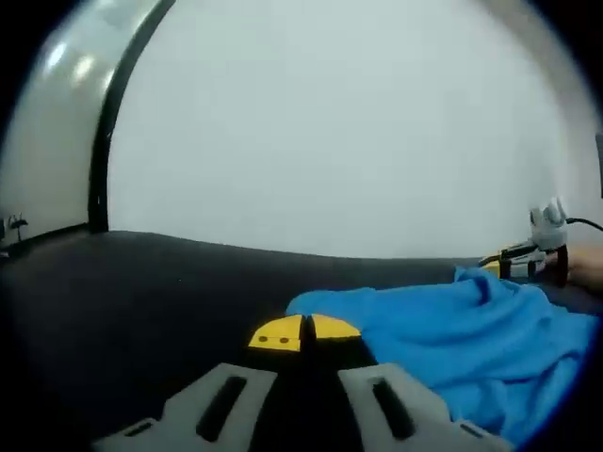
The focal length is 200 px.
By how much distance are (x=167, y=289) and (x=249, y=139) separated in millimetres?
295

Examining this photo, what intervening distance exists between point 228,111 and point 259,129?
0.082 metres

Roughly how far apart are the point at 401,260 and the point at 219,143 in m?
0.440

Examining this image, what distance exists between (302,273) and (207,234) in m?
0.224

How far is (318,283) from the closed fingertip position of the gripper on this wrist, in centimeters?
12.5

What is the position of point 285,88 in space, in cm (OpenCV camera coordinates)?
(-4.0, -27.5, 32.9)

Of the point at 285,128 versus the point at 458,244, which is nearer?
the point at 285,128

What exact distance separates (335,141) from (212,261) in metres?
0.302

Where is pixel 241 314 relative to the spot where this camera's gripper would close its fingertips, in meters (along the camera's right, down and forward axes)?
(-0.056, 0.029, 0.039)

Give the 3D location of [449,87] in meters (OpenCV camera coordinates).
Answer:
(0.387, -0.376, 0.329)

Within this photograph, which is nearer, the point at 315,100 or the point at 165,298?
the point at 165,298

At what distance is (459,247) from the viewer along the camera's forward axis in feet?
1.328

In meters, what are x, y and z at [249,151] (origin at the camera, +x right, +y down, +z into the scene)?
(-0.108, -0.143, 0.349)

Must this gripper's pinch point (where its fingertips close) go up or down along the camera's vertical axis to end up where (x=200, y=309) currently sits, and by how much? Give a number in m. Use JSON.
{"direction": "down", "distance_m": 0.027}

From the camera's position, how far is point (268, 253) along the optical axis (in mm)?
348

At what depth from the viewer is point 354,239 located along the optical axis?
387 millimetres

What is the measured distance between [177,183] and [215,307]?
0.312m

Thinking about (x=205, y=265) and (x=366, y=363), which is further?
(x=205, y=265)

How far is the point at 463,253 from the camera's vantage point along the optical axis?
1.341 ft

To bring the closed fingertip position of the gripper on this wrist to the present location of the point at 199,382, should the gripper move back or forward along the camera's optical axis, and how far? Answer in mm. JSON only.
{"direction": "back", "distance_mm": 76}

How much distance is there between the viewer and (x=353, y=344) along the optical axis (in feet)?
0.241

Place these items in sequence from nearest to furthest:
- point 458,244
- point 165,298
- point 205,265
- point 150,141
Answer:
point 165,298
point 205,265
point 150,141
point 458,244

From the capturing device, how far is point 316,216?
0.376 meters

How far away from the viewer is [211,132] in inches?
13.29

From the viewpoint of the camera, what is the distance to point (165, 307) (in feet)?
0.464

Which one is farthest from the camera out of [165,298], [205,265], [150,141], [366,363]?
[150,141]

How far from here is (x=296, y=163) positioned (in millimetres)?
358
